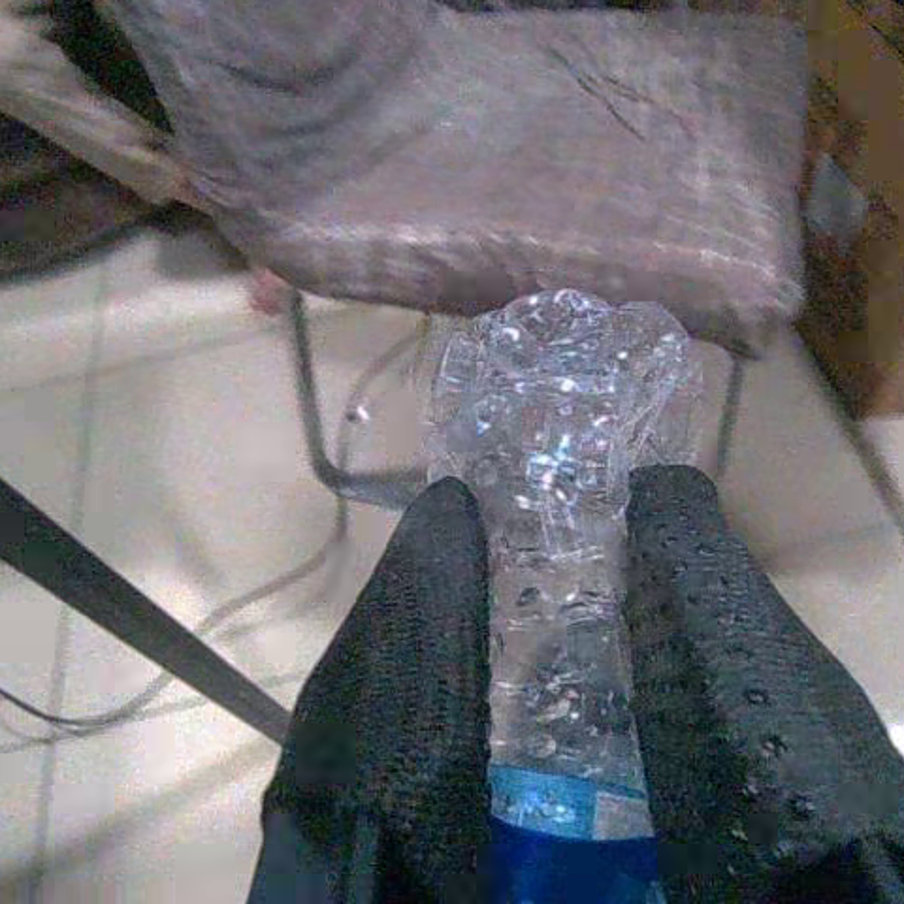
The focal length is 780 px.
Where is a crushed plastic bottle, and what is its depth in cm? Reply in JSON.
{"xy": [562, 390], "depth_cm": 10.6}
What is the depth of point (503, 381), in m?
0.110
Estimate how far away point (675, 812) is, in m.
0.065
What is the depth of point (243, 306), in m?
1.110
